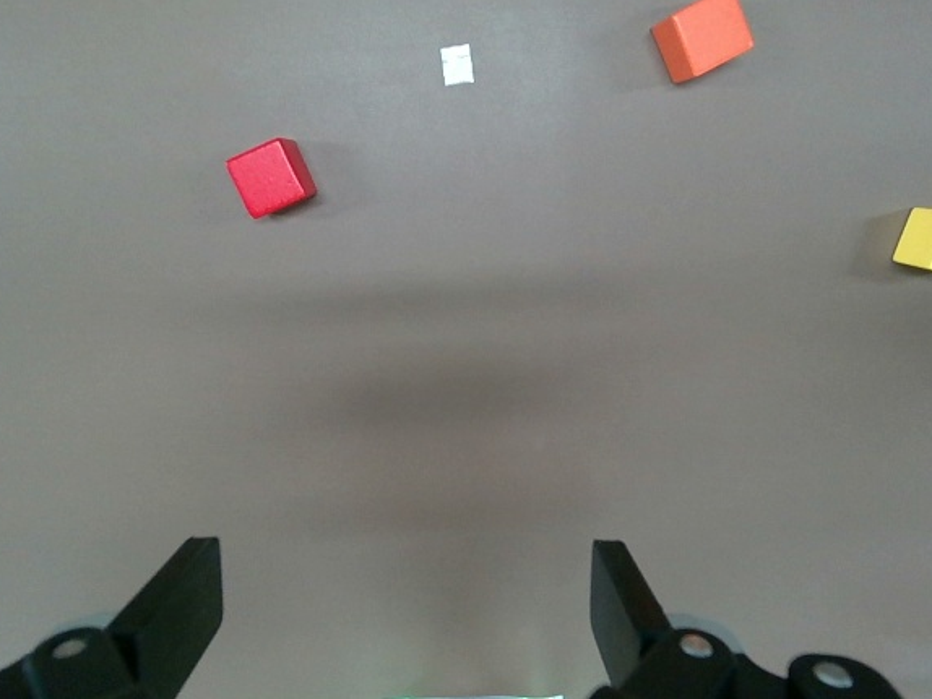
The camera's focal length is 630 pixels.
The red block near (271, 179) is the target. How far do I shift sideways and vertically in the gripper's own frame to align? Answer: left by 12.9 cm, then up by 14.1 cm
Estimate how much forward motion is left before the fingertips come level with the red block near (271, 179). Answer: 34.2 cm
